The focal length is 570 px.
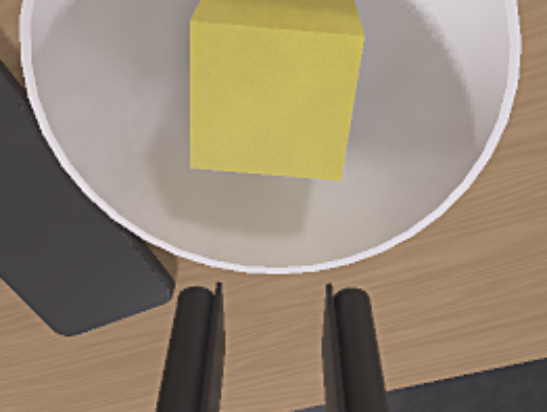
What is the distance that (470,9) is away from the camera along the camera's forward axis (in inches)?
6.63

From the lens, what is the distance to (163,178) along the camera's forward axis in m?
0.215

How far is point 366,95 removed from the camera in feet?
0.710

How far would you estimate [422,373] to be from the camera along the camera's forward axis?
1.059 feet

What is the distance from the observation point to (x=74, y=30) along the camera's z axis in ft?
0.587

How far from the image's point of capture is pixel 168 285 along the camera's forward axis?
282 millimetres

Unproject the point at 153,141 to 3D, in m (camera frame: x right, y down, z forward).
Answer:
(-0.045, -0.025, 0.215)

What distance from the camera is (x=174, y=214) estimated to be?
21.3 centimetres

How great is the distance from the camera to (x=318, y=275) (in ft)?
0.930
